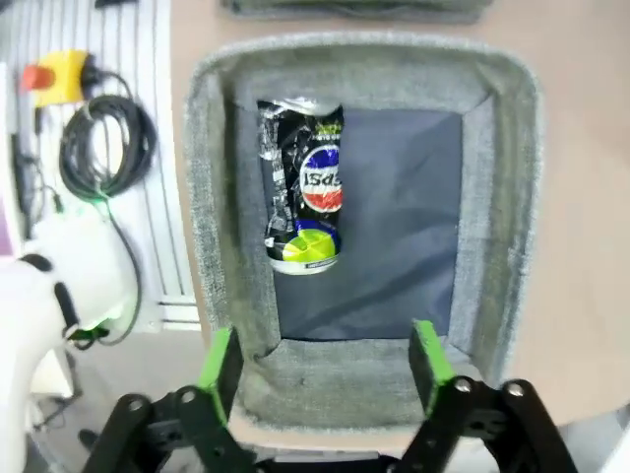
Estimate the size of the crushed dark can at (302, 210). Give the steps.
Actual size ~ 13.6 cm
Opposite edges: (300, 98), (304, 274)
Size in the image = sqrt((304 - 300)**2 + (274 - 98)**2) = 176 px
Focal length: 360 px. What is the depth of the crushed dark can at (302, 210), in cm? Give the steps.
Distance from the camera = focal length * actual size / size in the image = 360 * 13.6 / 176 = 27.8 cm
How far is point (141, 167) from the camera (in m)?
0.428
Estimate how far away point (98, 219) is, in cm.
44.0
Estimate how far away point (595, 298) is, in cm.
30.7
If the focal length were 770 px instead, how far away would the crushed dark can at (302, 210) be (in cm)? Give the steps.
Distance from the camera = focal length * actual size / size in the image = 770 * 13.6 / 176 = 59.5 cm
